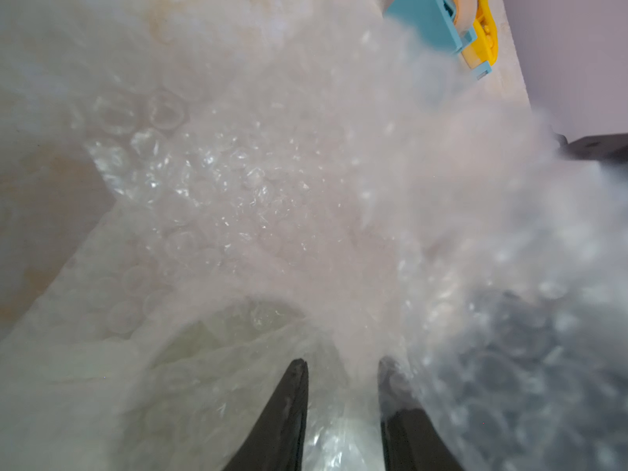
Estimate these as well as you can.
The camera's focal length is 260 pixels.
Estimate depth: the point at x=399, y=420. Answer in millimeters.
70 millimeters.
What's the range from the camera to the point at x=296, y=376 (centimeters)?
8.6 centimeters.
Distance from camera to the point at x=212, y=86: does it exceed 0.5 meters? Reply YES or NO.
NO.
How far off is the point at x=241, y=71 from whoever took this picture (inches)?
7.9 inches.
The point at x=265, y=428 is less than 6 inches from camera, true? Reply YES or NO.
YES.
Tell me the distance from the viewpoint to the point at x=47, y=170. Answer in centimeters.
15.2 centimeters.
